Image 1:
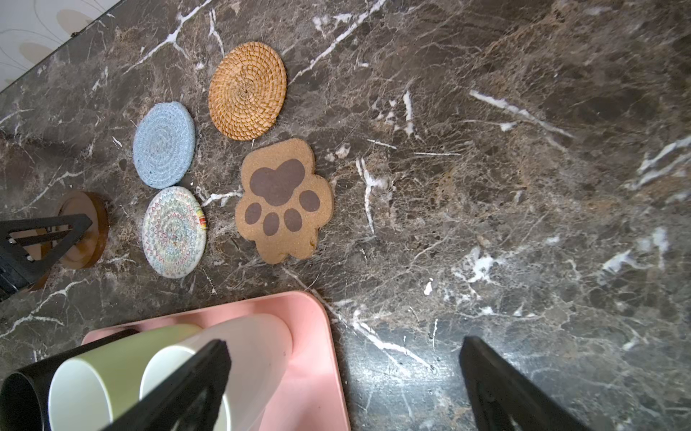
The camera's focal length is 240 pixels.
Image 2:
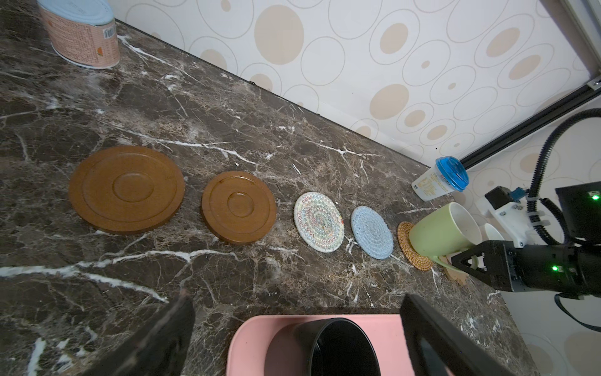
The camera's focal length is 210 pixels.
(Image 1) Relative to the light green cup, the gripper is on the right.
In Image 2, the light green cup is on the right.
